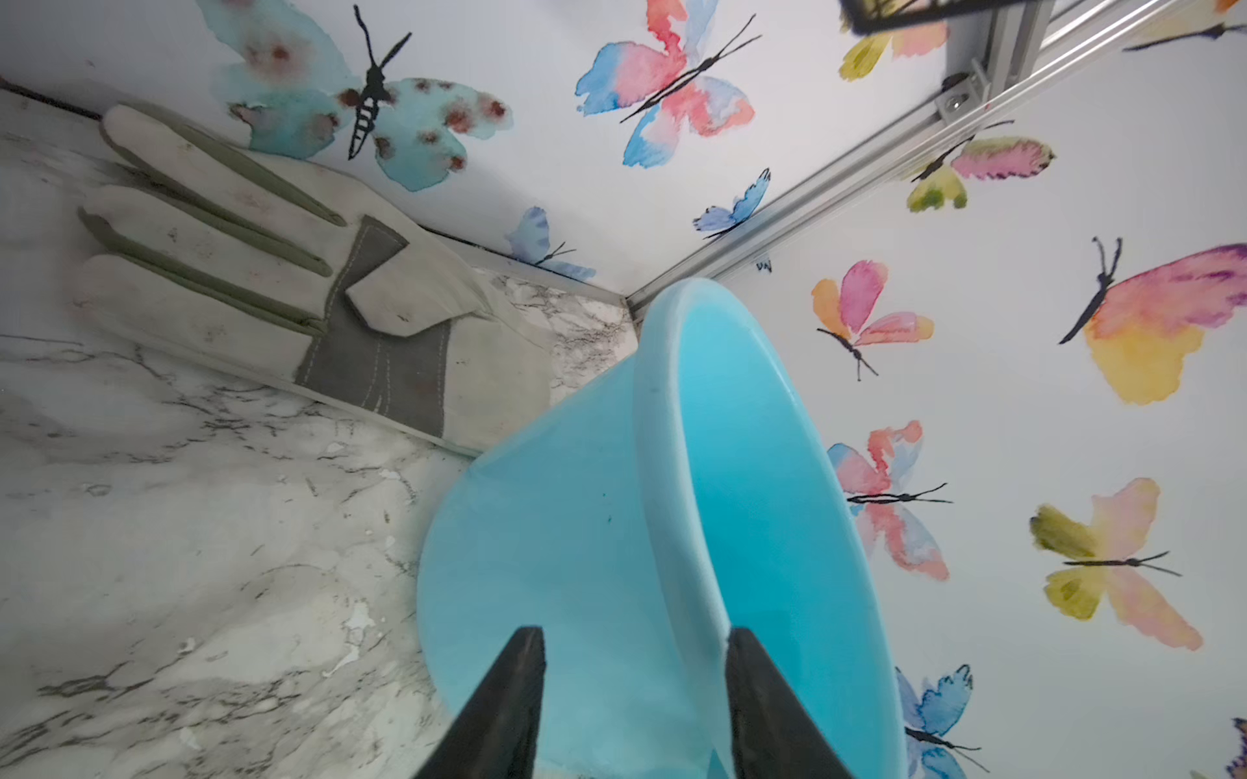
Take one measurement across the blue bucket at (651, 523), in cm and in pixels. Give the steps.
Physical size ~ 24.4 cm
Opposite edges: (418, 631), (849, 514)
Size in the image = sqrt((849 - 418)**2 + (631 - 514)**2) = 447 px
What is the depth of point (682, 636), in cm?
11.1
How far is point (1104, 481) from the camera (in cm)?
36.7
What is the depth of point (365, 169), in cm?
27.2
